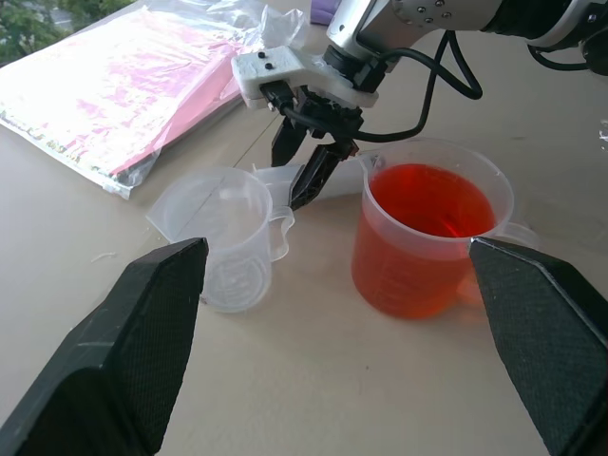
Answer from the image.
- What is the distance between the camera and the point at (x=77, y=199)? In inches, please.
= 13.4
- What is the distance between the camera and the point at (x=565, y=351)? In inches, please.
= 2.5
- What is the distance between the camera and the point at (x=35, y=198)? In inches, please.
= 13.3
- What is the distance between the camera and the point at (x=565, y=332)? In inches, please.
= 2.5
- What is the distance between the camera and the point at (x=259, y=200)? In inches, please.
= 10.3
